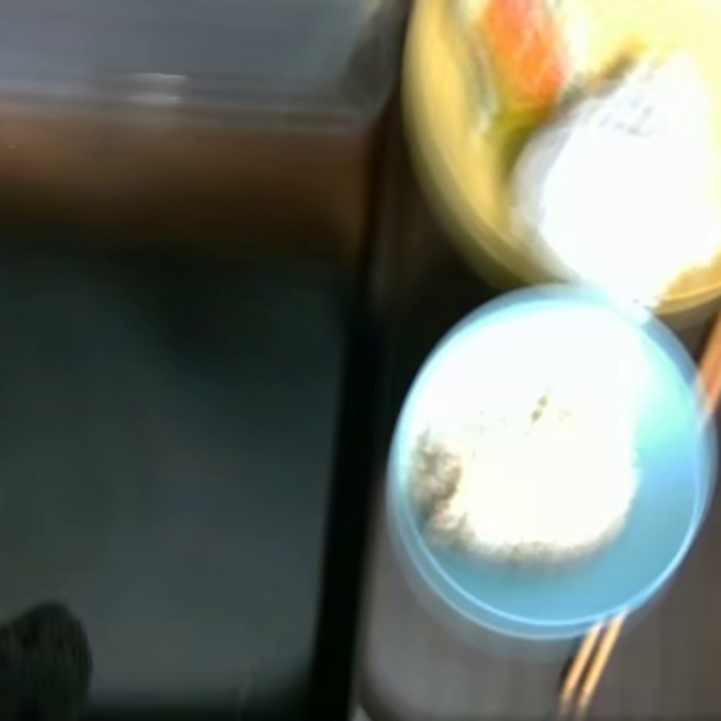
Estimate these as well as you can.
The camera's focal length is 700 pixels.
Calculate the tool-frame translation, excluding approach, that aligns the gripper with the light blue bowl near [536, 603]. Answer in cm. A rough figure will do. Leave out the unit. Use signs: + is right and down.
(5, 13)
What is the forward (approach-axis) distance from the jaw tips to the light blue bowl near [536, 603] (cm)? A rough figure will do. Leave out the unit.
14
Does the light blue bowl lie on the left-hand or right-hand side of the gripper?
right
